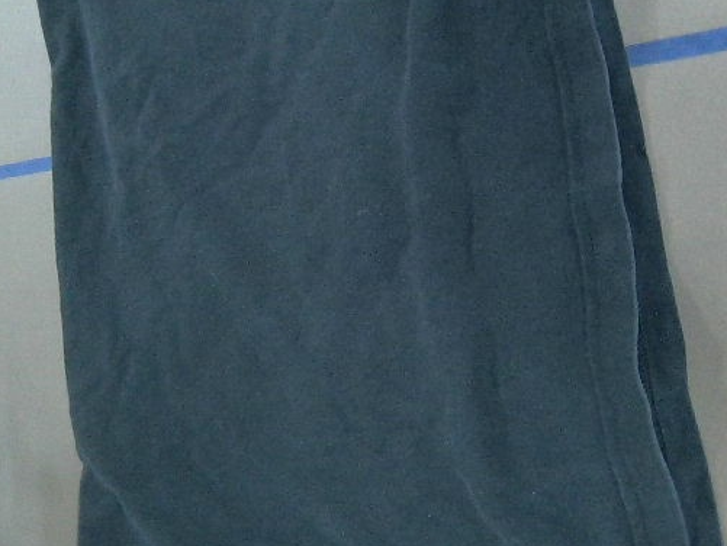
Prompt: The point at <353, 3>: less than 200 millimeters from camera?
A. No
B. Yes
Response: A.

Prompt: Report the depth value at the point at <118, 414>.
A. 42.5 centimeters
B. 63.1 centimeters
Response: A.

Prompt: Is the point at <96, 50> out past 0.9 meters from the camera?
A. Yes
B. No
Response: B.

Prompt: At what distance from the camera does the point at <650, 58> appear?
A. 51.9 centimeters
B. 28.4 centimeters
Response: B.

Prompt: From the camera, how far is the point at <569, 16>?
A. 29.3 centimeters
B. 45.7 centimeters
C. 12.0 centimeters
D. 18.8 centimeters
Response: A.

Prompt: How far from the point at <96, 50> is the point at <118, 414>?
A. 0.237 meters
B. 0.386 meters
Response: A.

